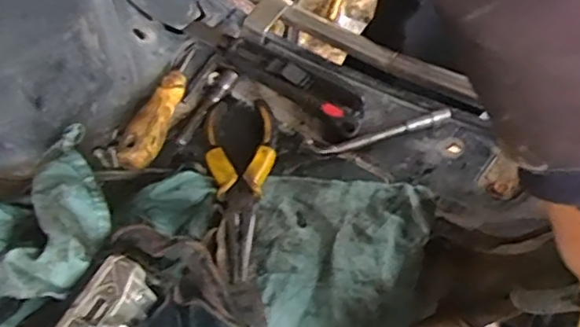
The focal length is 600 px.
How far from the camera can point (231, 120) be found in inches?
18.78

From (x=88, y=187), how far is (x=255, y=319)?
13.1cm

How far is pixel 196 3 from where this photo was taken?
545 millimetres

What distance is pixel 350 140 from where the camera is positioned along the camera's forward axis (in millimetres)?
444

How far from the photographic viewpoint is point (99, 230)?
0.365 metres

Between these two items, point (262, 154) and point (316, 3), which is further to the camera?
point (316, 3)

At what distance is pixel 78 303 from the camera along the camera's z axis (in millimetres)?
318

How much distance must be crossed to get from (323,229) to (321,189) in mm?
37

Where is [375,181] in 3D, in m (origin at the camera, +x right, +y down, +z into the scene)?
(0.061, 0.013, 0.425)

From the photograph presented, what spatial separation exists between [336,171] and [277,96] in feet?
0.317

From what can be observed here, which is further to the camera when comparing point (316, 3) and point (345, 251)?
point (316, 3)

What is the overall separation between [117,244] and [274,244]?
0.327 ft

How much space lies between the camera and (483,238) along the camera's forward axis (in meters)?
0.379

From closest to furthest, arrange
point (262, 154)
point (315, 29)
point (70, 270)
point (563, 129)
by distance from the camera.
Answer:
point (563, 129)
point (70, 270)
point (262, 154)
point (315, 29)

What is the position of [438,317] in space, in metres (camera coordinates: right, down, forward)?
(0.106, 0.110, 0.424)

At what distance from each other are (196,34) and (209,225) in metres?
0.207

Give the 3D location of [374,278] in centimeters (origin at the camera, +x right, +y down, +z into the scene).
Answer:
(5.4, 7.4, 38.3)

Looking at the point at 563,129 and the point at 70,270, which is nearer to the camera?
the point at 563,129

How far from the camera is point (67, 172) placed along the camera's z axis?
0.376 meters

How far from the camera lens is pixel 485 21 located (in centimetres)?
20.3

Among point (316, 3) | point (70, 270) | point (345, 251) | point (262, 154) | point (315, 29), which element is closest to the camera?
point (70, 270)

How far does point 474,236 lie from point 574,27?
21.9cm

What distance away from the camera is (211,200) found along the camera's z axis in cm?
41.1
